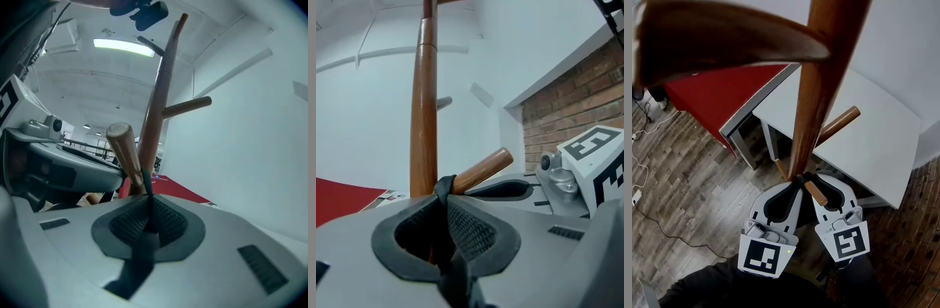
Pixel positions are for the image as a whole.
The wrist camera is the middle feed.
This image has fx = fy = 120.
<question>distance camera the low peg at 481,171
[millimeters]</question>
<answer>117 mm</answer>
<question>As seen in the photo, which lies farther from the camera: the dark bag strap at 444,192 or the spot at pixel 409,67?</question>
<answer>the spot at pixel 409,67</answer>
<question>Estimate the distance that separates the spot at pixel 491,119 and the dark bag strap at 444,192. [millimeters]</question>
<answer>853 mm</answer>
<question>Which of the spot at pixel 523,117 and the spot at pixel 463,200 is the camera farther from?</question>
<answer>the spot at pixel 523,117</answer>
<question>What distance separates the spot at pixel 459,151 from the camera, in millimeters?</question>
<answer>868 mm</answer>
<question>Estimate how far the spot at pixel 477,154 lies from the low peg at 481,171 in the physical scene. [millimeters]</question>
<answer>787 mm</answer>
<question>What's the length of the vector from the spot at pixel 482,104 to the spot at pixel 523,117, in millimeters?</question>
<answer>330 mm</answer>
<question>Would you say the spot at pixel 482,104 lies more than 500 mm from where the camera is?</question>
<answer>yes</answer>
